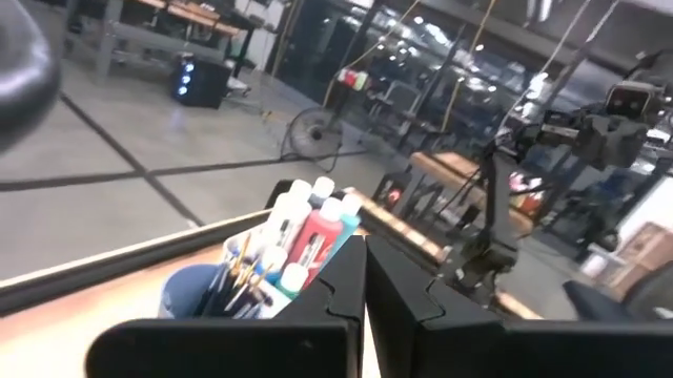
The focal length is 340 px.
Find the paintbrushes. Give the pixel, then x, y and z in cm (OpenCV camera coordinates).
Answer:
(240, 275), at (-9.5, 8.0, 32.8)

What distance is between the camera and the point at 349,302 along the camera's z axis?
2.49 inches

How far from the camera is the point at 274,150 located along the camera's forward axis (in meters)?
3.419

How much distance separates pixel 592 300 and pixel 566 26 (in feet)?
10.595

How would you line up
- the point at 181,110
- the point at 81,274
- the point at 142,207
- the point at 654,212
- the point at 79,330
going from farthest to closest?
the point at 654,212, the point at 181,110, the point at 142,207, the point at 81,274, the point at 79,330

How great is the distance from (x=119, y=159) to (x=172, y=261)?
2.004 m

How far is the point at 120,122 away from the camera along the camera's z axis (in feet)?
8.161

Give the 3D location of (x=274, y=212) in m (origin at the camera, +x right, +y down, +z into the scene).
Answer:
(-0.087, 0.028, 0.466)

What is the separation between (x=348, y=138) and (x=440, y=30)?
5.790 feet

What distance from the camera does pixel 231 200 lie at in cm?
228.0

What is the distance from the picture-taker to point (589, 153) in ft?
1.509

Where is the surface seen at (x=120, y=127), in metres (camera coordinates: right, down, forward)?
(-1.568, -0.466, 2.428)

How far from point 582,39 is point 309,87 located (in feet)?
11.001

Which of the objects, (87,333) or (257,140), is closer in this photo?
(87,333)

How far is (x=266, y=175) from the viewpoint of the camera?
9.320 ft

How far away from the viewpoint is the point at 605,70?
3.801m

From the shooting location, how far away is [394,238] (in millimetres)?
823

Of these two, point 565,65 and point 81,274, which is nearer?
point 81,274
